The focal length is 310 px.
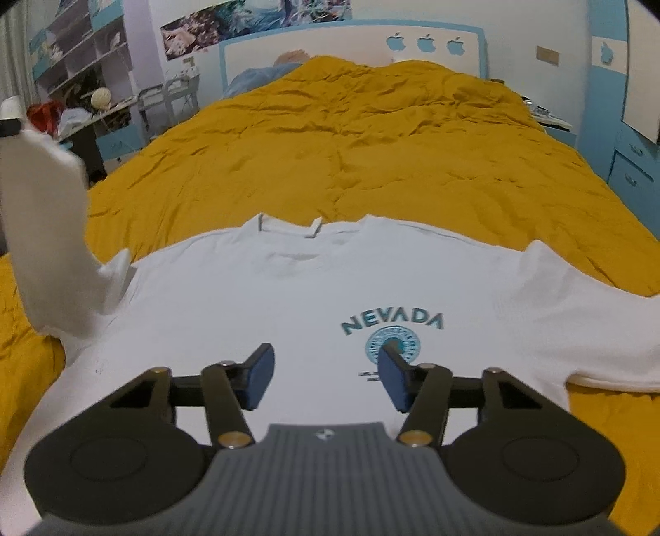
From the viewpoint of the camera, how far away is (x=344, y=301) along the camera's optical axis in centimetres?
32.6

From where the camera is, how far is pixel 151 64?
1.512m

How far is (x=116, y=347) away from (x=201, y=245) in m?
0.203

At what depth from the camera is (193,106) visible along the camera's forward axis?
1.656 m

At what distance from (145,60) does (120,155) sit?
27.79 inches

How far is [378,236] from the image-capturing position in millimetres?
403

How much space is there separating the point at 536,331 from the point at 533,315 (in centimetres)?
2.2

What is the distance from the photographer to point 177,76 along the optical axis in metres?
1.652

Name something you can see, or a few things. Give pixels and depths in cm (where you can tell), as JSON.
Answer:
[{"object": "yellow bed cover", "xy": [350, 135]}, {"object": "white long-sleeved sweatshirt", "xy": [313, 288], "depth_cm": 34.6}]

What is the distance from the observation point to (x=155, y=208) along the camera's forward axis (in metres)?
0.575

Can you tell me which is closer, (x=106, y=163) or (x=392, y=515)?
(x=392, y=515)

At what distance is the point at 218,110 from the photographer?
1.065 metres

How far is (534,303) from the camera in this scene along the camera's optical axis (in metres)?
0.271

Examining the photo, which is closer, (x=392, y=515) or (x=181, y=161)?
(x=392, y=515)

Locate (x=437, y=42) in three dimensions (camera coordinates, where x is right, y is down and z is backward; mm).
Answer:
(619, -1329, -1279)

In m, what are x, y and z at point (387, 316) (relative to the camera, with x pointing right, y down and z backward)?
(0.059, 0.038, -0.302)

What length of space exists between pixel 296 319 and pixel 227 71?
1.968 meters
